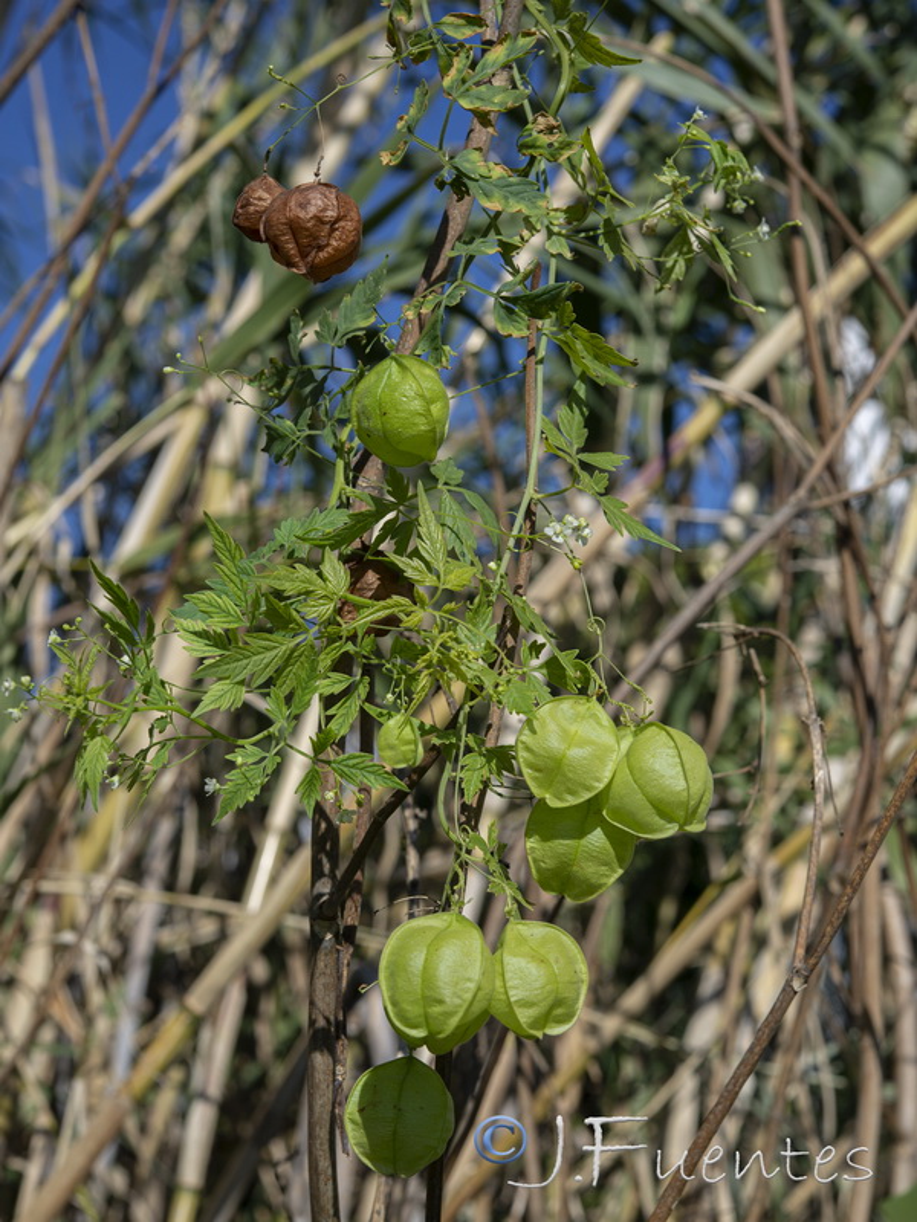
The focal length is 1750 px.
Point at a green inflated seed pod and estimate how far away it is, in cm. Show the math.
Pixel: (436, 981)
Edge pixels: (434, 1051), (439, 912)
Span in pixels = sqrt((439 - 434)^2 + (1051 - 912)^2) = 139 px
Actual span: about 3.2 cm
Distance from the camera = focal length * actual span / span in pixels = 1750 * 3.2 / 139 = 40.3 cm
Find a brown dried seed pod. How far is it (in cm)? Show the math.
Pixel: (314, 231)
Edge pixels: (266, 211), (358, 249)
Span in pixels = sqrt((358 - 266)^2 + (249 - 211)^2) = 100 px
Actual span: about 2.6 cm
Distance from the camera = focal length * actual span / span in pixels = 1750 * 2.6 / 100 = 45.5 cm
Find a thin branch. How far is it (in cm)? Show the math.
Pixel: (816, 773)
Edge pixels: (777, 630), (801, 969)
Span in pixels = sqrt((801 - 777)^2 + (969 - 630)^2) = 340 px
Actual span: about 9.6 cm
Distance from the camera = focal length * actual span / span in pixels = 1750 * 9.6 / 340 = 49.4 cm
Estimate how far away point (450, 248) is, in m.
0.458
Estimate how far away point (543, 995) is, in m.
0.413
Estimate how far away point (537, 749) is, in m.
0.403
